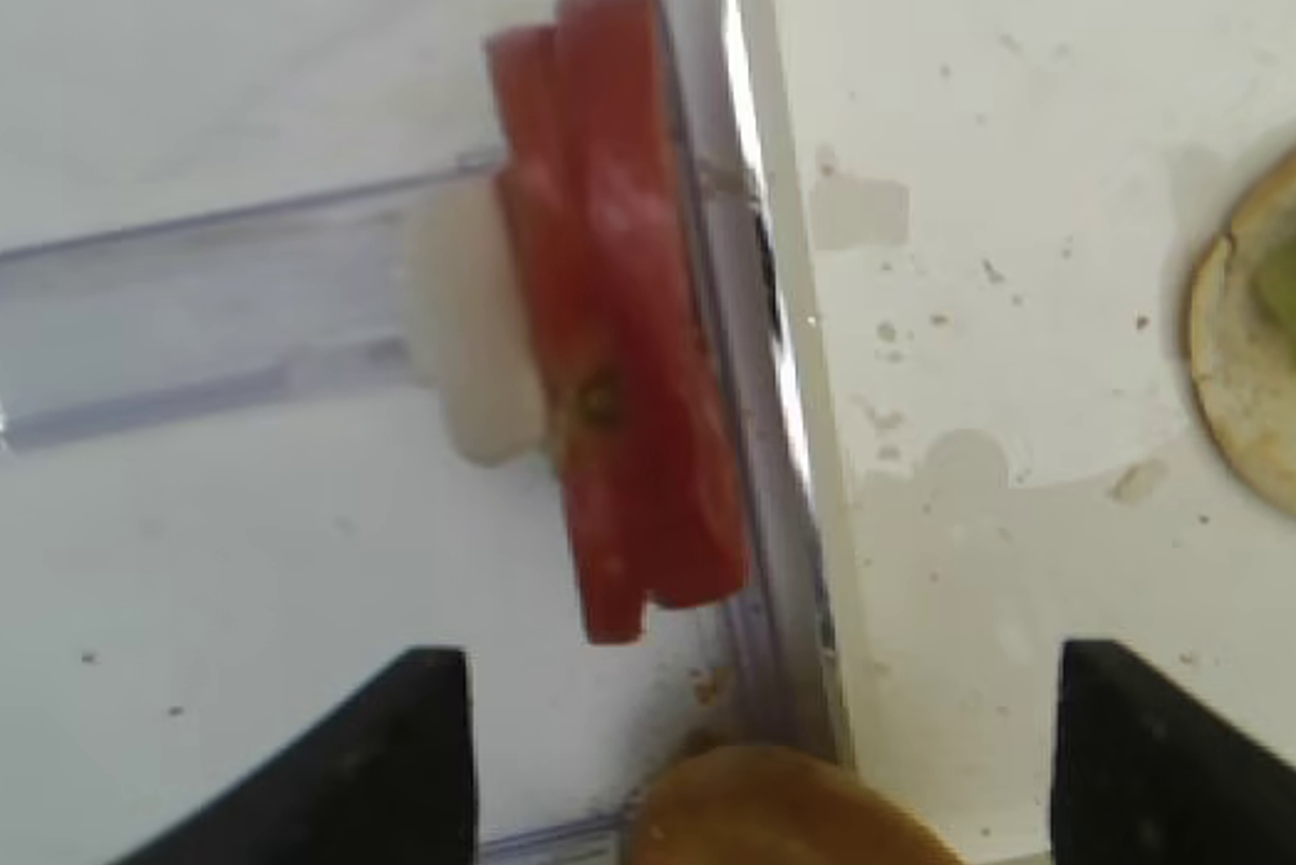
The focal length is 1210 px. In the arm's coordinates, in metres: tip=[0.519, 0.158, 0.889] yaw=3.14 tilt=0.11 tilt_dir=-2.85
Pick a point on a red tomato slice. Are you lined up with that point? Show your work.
Red tomato slice: at (692, 556)
Spot straight below the gripper: (724, 528)
Offset right in the picture ≈ -0.004 m
Offset up in the picture ≈ -0.004 m
Picture right, in the arm's axes = (cos(yaw), sin(yaw)) = (cos(3.14), sin(3.14)) = (-1.000, 0.002)
Picture up, in the arm's axes = (-sin(yaw), cos(yaw)) = (-0.002, -1.000)
Move = offset right × picture right + offset up × picture up = -0.004 × (-1.000, 0.002) + (-0.004) × (-0.002, -1.000) = (0.004, 0.004) m
New position = tip + move = (0.519, 0.158) + (0.004, 0.004) = (0.523, 0.162) m
Length of the move = √(0.004² + 0.004²) = 0.006 m
Lined up (within 0.02 m)? 0.006 < 0.02, so yes
